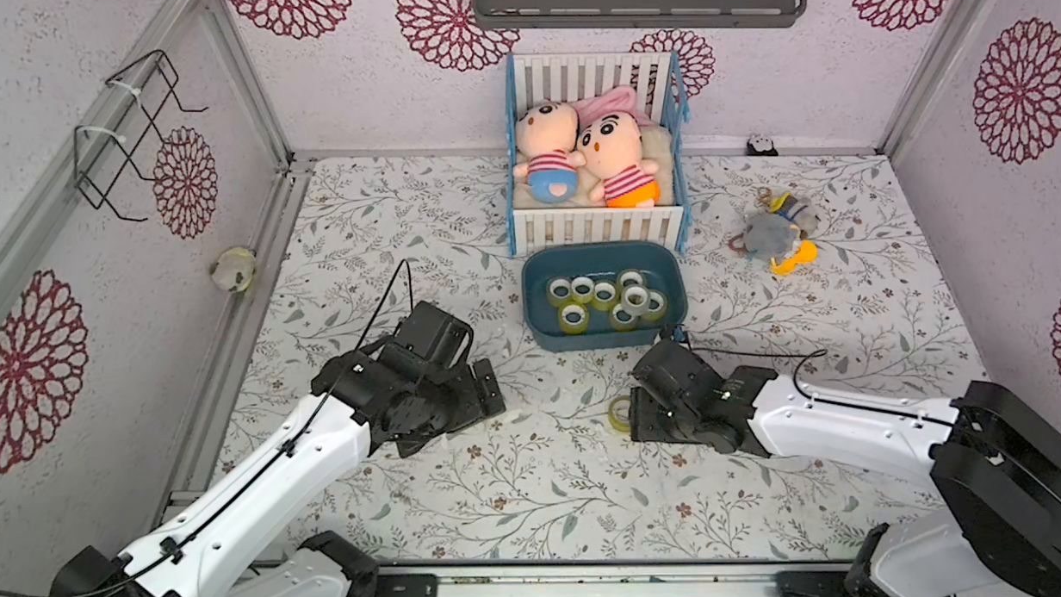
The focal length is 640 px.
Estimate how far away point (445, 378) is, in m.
0.740
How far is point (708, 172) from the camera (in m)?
1.218
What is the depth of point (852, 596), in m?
0.678
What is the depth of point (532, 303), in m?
1.023
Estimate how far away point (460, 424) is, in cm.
71.7
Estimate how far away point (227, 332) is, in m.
1.052
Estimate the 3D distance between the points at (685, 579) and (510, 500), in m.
0.238
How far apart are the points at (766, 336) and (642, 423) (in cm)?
31.0
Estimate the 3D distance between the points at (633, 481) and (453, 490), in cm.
23.9
